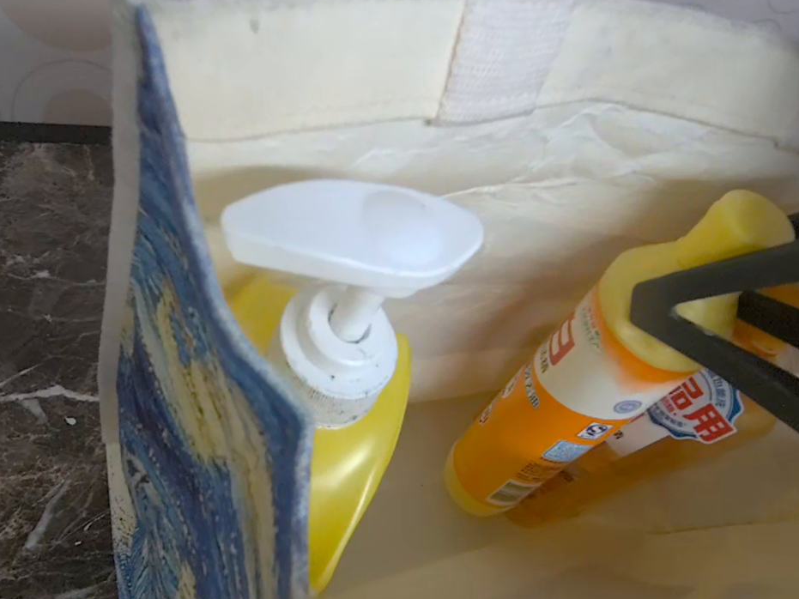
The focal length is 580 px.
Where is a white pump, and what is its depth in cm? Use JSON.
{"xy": [383, 240], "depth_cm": 11.9}
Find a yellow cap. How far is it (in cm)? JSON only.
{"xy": [744, 222], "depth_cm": 19.8}
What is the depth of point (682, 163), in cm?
21.9
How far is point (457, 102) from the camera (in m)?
0.16
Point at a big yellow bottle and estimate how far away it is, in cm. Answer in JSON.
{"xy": [601, 369], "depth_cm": 23.9}
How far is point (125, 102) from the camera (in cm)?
10.6
